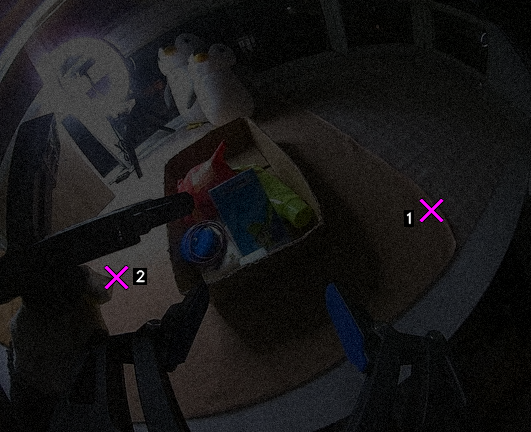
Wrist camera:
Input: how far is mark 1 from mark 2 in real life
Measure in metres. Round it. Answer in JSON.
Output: {"estimate_m": 0.55}
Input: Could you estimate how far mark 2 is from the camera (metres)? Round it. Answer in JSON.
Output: {"estimate_m": 0.32}
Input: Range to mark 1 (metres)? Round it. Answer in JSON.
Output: {"estimate_m": 0.21}
